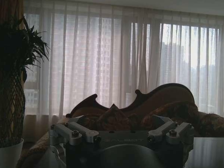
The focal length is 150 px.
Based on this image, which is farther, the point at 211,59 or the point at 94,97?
the point at 211,59

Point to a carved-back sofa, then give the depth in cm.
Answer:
(159, 101), 183.6 cm

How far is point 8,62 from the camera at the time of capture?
1527 millimetres

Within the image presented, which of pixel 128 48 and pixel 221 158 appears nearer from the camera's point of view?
pixel 221 158

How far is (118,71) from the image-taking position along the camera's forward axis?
2447 mm

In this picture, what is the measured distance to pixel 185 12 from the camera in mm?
2593

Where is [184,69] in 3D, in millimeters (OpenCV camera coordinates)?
(1288, -266, 2597)

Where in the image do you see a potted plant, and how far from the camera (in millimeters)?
(9, 86), 1562 millimeters

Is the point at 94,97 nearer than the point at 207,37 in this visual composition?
Yes

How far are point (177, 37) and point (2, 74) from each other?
8.757 ft

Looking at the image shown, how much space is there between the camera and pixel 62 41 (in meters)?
2.349

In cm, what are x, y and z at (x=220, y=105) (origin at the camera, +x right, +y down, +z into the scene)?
(199.7, 40.4, 266.3)

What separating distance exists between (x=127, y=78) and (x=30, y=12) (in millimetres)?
1890

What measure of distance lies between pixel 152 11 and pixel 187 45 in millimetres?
871

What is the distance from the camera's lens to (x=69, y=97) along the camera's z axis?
7.738 feet

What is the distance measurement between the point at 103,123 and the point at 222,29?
9.263 ft

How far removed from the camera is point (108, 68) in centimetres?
243.2

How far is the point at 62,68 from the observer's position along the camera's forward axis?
2.341m

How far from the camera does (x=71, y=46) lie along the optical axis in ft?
7.754
